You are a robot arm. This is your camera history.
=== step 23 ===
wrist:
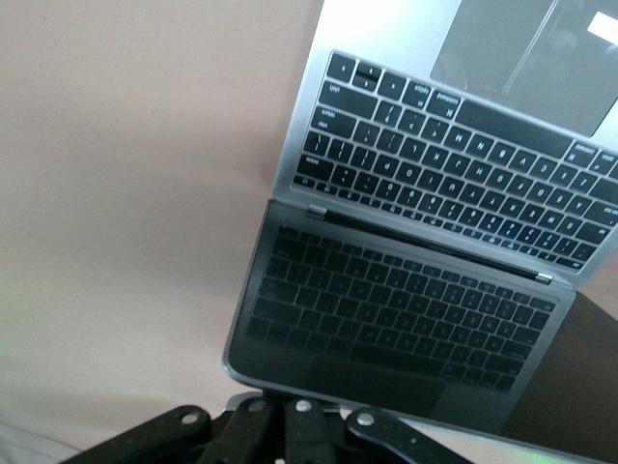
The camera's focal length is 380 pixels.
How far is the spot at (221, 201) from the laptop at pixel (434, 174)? About 0.174 metres
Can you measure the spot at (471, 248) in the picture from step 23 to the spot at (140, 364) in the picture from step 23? About 0.361 metres
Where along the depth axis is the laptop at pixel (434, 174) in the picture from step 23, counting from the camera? About 0.294 metres
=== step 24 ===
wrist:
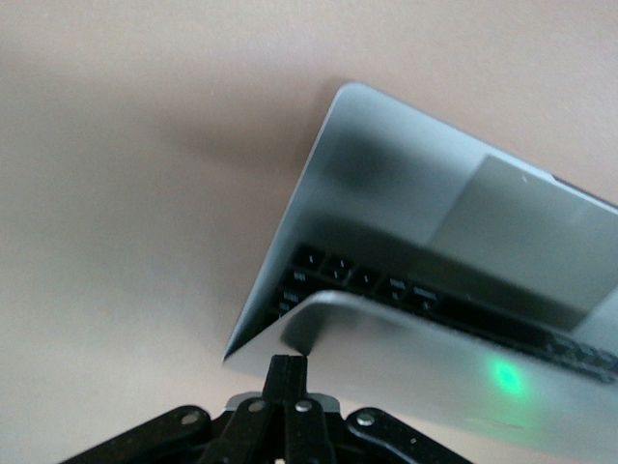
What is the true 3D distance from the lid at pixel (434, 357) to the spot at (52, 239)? About 0.232 metres
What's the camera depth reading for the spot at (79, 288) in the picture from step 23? About 0.358 metres
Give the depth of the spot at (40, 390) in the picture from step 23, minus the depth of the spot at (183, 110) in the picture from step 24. 0.239 metres
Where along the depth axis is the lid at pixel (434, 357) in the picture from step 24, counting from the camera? About 0.201 metres
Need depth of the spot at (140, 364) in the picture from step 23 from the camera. About 0.406 metres
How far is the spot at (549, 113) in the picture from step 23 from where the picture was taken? About 0.271 metres
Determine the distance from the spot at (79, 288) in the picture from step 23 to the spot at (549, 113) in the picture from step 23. About 0.431 metres
